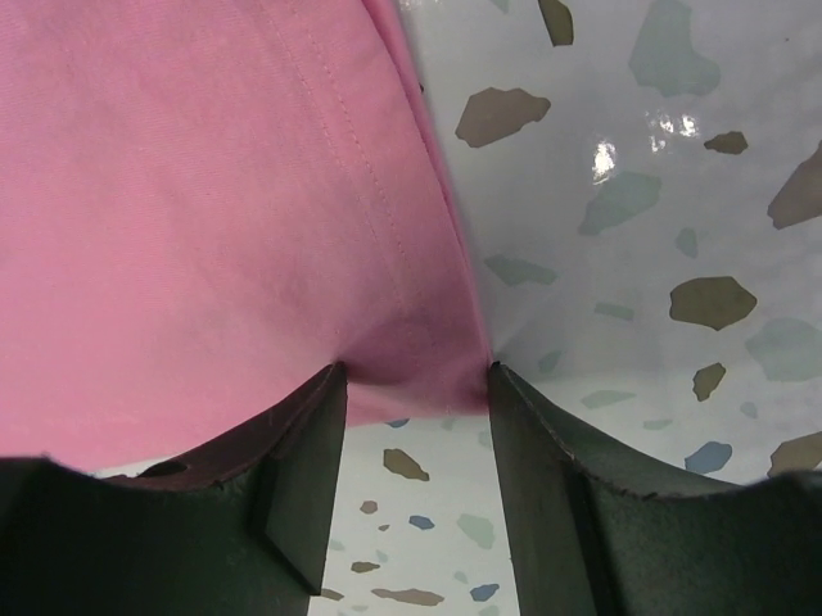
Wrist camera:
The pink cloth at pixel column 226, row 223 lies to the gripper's left.
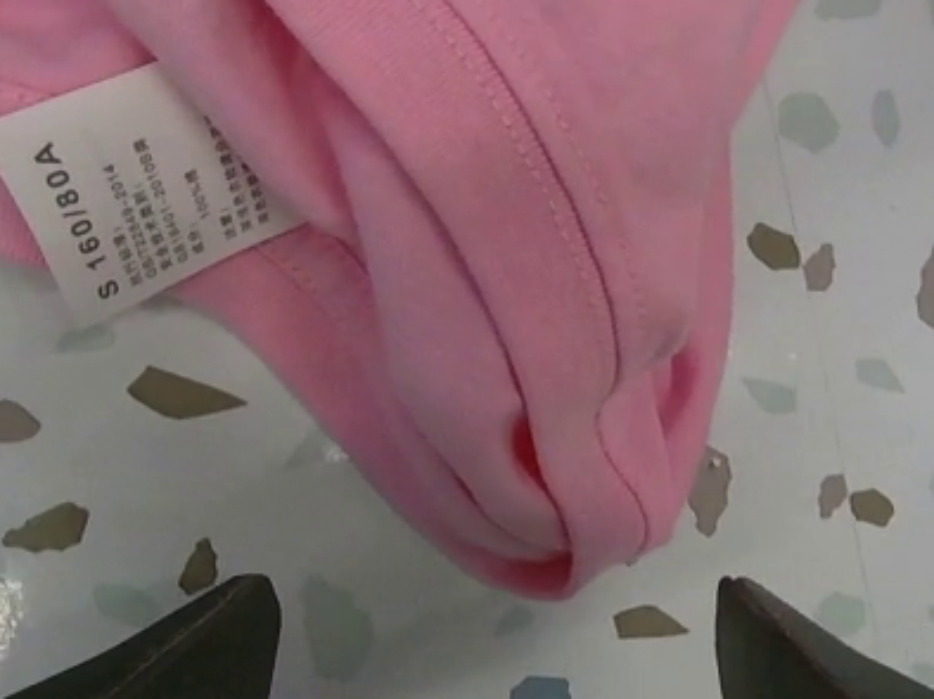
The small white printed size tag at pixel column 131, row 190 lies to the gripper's left.
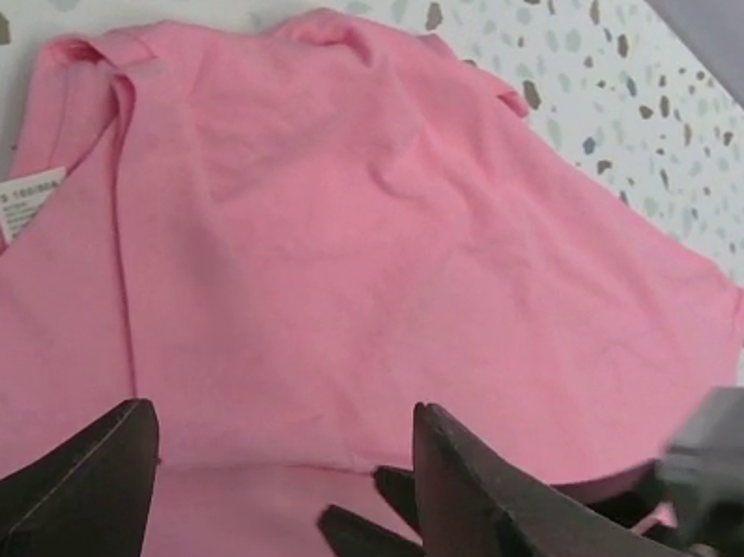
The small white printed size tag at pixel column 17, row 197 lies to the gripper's left.
